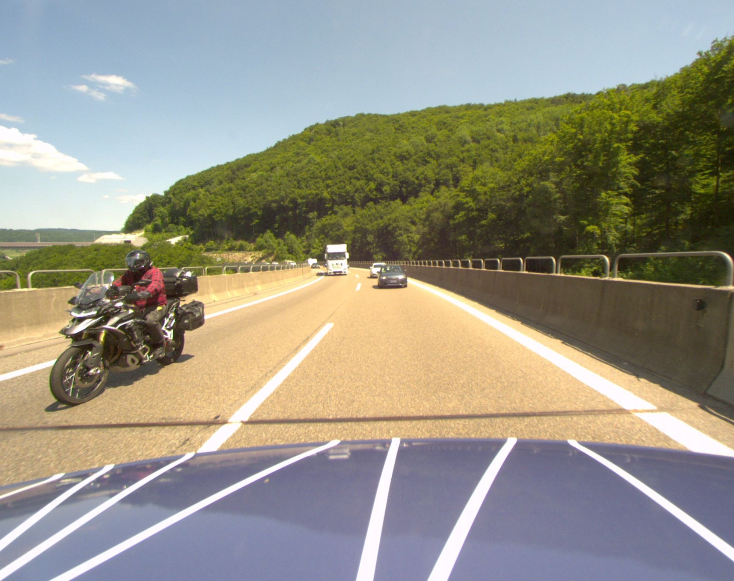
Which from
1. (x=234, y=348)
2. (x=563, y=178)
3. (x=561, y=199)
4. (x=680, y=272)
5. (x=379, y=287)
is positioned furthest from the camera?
(x=563, y=178)

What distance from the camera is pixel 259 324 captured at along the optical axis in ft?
33.4

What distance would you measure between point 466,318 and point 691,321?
5.44 metres

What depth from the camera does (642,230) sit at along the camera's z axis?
66.1 m

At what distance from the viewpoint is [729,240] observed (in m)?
39.1

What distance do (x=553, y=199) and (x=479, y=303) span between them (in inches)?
2494

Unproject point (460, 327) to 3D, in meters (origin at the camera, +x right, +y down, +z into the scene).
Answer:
(2.17, 0.84, 7.87)

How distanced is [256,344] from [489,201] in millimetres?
69869

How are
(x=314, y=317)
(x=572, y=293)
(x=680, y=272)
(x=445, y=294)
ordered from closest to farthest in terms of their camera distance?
(x=572, y=293) → (x=314, y=317) → (x=445, y=294) → (x=680, y=272)

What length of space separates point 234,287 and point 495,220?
221 ft

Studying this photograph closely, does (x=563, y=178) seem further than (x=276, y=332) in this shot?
Yes

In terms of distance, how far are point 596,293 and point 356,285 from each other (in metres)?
19.8

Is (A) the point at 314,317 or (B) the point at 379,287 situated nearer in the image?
(A) the point at 314,317

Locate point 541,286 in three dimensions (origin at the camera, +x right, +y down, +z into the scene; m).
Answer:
(4.07, -0.09, 7.69)

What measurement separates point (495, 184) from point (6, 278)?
247 ft

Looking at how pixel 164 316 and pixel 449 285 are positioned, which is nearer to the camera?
pixel 164 316

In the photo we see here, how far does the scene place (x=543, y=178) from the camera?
61962 millimetres

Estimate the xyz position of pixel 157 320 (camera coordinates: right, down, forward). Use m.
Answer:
(-2.94, 0.41, 5.16)

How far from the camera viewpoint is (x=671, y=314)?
3965 mm

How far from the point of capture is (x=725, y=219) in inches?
1845

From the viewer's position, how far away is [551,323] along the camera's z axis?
6847 millimetres

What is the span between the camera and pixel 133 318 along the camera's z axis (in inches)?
199

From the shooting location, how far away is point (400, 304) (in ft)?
40.6
